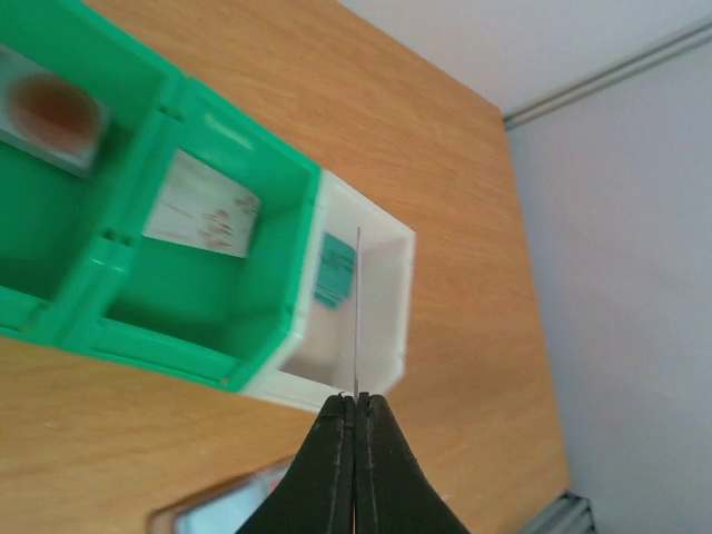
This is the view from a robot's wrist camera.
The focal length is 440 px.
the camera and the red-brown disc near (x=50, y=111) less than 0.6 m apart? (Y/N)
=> Y
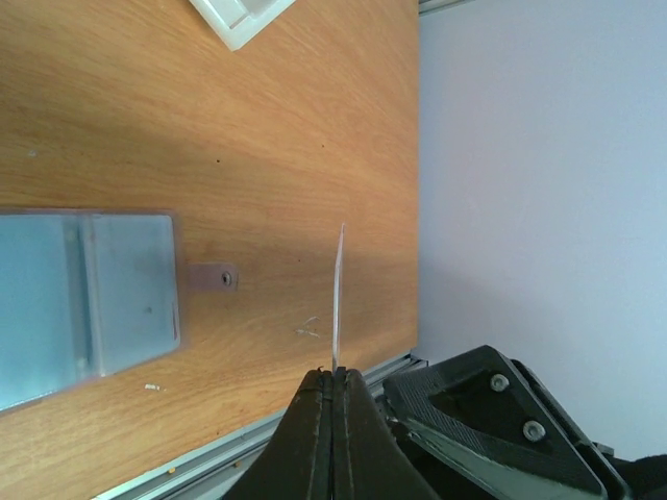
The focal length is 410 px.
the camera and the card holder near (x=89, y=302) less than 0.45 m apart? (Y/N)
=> Y
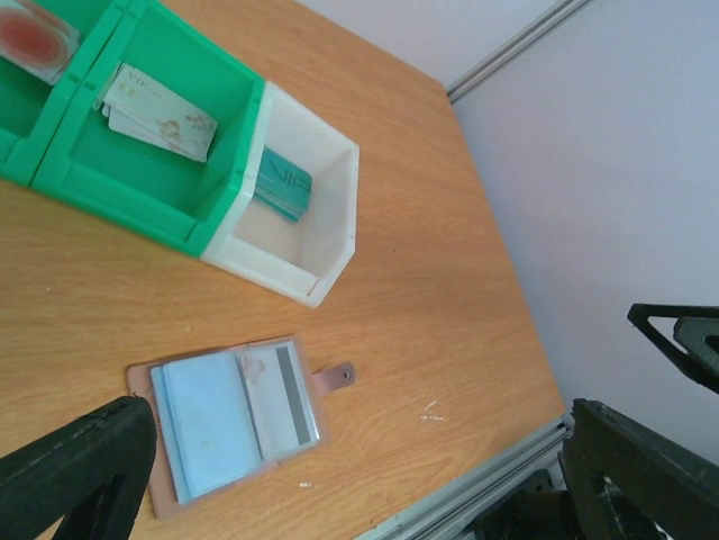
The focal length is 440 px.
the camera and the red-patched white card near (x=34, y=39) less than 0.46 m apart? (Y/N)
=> Y
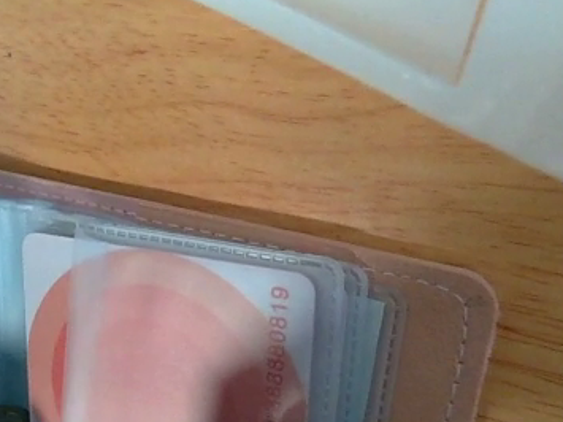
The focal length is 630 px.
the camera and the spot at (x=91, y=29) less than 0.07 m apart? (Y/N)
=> N
